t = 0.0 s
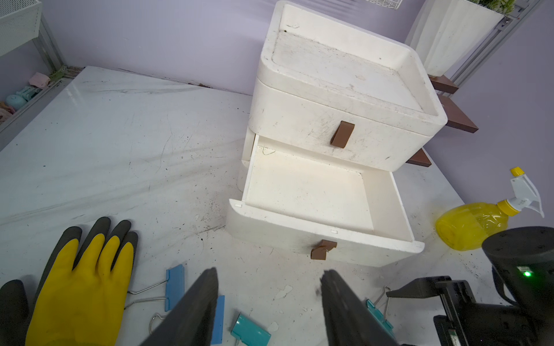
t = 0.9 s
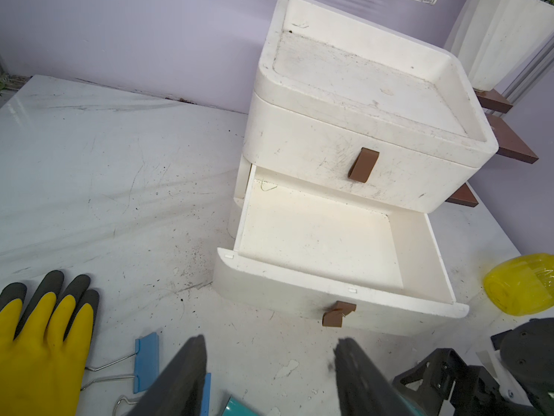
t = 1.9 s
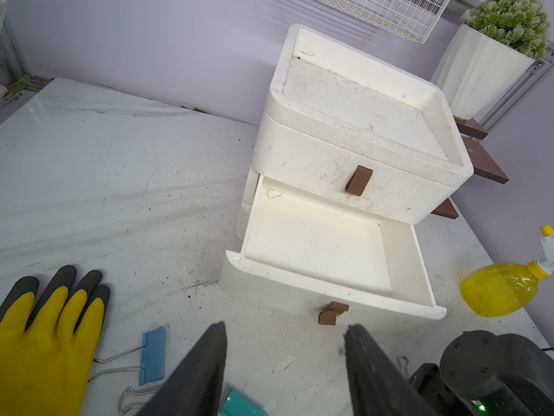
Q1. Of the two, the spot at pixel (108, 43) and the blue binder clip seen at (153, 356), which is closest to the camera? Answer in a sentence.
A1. The blue binder clip seen at (153, 356) is in front.

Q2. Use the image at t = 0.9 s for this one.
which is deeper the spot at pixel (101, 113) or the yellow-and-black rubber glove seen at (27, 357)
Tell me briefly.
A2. the spot at pixel (101, 113)

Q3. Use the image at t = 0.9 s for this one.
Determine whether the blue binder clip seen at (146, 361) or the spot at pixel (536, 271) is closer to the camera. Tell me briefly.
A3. Should be the blue binder clip seen at (146, 361).

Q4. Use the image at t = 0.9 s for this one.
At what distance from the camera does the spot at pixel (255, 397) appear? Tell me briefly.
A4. Around 29 cm.

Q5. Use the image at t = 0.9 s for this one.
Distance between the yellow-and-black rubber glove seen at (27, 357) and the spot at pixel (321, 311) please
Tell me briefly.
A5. roughly 30 cm

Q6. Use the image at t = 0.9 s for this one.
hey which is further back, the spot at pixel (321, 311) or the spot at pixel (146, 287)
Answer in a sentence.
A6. That would be the spot at pixel (146, 287).

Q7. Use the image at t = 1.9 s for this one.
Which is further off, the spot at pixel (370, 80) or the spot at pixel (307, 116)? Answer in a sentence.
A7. The spot at pixel (370, 80), it's more distant.

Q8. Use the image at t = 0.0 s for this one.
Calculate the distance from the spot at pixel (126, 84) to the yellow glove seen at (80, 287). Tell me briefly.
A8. Roughly 48 cm in a straight line.

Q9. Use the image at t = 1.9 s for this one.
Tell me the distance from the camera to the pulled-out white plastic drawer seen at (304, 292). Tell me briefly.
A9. Around 25 cm.

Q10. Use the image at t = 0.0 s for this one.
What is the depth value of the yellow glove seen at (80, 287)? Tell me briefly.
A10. Around 24 cm.

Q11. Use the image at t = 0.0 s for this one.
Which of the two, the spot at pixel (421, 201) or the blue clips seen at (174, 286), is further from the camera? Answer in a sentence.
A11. The more distant is the spot at pixel (421, 201).

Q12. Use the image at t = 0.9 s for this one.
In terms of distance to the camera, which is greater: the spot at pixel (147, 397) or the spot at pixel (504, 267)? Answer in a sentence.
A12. The more distant is the spot at pixel (504, 267).

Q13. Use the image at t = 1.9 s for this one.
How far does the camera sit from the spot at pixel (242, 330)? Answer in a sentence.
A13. I'd say 34 cm.

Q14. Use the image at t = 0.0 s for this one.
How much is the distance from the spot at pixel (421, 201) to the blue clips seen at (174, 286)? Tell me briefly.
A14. Around 62 cm, point to point.

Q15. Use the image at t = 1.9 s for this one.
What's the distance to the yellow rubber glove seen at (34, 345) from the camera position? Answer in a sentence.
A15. It's about 26 cm away.

